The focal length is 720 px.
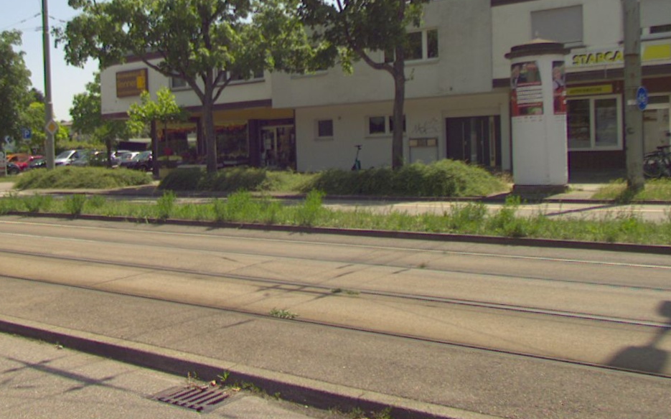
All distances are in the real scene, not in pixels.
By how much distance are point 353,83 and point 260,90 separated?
16.4 feet

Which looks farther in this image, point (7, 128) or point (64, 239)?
point (7, 128)

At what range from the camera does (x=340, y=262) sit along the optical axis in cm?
958

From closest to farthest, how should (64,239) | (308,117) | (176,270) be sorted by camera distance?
(176,270)
(64,239)
(308,117)

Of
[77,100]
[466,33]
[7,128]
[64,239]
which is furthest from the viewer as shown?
[77,100]

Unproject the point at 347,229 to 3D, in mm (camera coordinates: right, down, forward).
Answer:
(164, 321, 12143)

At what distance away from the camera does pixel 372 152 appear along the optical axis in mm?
33382

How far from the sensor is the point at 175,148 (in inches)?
1602

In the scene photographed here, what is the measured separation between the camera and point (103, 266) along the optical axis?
9361 millimetres

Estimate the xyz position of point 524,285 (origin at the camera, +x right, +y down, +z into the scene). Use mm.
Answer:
(1854, 736, 7874)

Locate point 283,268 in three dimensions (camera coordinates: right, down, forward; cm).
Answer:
(-66, 72, 902)

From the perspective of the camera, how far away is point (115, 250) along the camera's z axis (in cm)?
1089

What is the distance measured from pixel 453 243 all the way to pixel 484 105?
20611mm

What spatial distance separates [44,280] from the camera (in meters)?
8.37

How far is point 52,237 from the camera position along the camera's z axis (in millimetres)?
12869

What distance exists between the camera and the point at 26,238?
41.6 ft

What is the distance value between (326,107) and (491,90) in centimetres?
778

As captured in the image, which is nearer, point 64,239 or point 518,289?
point 518,289

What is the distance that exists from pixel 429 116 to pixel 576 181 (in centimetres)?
823

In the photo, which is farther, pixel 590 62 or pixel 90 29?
pixel 590 62

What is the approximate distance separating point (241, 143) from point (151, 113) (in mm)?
10659

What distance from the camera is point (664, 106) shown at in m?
28.7

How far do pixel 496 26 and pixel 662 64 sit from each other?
5528mm
